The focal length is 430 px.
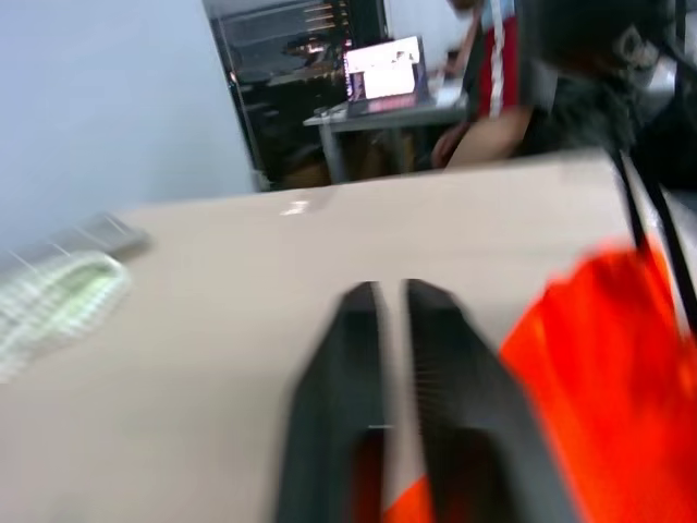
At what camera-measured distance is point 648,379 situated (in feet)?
0.65

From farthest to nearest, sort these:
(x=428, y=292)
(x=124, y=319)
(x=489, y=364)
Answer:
(x=124, y=319), (x=428, y=292), (x=489, y=364)

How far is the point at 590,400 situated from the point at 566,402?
0.01m

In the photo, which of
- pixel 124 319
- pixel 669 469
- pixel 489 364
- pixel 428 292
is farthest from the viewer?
pixel 124 319

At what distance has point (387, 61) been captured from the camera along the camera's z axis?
4.638 feet

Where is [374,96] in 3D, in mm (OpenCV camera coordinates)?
(86, -576, 1465)

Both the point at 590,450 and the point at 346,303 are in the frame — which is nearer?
the point at 346,303

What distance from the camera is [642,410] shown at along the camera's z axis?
190mm

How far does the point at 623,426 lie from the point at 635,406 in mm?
12

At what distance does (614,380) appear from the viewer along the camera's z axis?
199 millimetres

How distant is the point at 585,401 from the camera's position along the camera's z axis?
0.640 feet

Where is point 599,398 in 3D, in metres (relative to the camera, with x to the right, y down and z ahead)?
(0.115, 0.062, 0.195)

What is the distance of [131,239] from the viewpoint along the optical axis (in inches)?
21.09

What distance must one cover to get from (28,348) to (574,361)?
426 millimetres

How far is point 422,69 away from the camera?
140.2cm

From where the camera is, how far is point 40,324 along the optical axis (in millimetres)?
382

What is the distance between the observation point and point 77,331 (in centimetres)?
38.9

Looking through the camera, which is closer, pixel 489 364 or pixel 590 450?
pixel 489 364

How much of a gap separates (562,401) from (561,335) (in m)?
0.04

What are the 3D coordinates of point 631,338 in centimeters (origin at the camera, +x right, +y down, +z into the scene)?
(13.9, 3.7, 20.9)

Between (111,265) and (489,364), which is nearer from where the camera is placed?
(489,364)

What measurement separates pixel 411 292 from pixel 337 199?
0.49 meters

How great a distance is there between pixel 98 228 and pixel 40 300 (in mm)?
208
